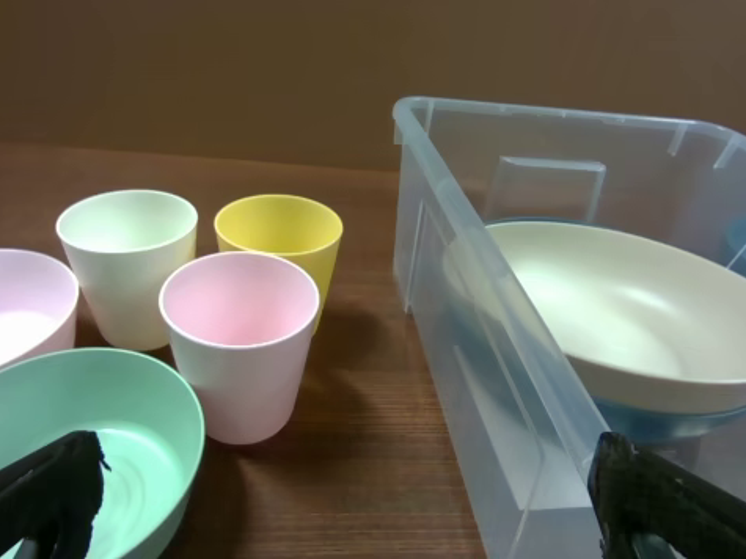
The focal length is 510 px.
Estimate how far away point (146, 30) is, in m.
0.512
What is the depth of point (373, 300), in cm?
39.3
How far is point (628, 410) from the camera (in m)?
0.246
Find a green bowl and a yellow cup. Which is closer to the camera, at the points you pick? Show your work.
Green bowl: at (106, 391), depth: about 26.2 cm
Yellow cup: at (277, 223), depth: about 34.0 cm
Comparison: 26.2 < 34.0
Answer: green bowl
